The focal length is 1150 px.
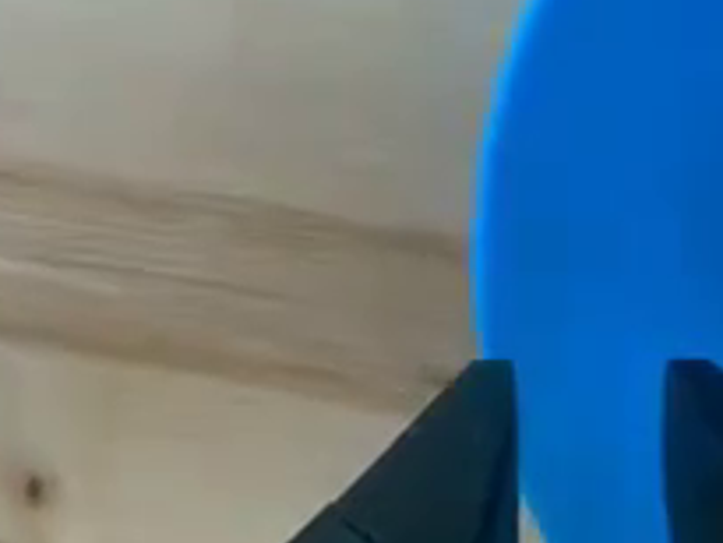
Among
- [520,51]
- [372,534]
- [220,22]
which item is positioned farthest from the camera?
[220,22]

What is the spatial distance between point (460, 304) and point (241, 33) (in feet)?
0.141

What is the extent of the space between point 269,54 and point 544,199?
42mm

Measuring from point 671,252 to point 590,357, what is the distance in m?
0.016

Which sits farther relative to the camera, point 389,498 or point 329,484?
point 329,484

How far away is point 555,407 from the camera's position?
121 mm

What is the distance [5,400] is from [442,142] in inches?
2.85

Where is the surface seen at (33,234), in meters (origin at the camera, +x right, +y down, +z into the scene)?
(-0.042, -0.005, 0.156)

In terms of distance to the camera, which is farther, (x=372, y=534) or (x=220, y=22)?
(x=220, y=22)

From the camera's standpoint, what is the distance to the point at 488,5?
0.434ft

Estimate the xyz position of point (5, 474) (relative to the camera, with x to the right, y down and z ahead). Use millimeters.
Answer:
(-49, 28, 171)

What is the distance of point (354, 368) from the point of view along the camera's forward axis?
6.02 inches

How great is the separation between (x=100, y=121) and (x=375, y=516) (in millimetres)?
88

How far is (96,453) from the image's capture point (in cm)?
16.6

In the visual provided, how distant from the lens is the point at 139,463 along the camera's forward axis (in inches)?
6.51

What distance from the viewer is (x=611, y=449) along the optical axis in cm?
12.4

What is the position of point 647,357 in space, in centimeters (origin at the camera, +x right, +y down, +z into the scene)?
(3.3, 1.0, 12.8)

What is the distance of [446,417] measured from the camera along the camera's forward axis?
3.58 inches

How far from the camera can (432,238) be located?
0.473ft

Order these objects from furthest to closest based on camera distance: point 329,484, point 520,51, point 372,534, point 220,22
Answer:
point 329,484
point 220,22
point 520,51
point 372,534

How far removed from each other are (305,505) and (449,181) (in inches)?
2.03

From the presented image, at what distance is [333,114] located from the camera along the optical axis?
0.141 metres

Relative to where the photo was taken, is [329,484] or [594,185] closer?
[594,185]
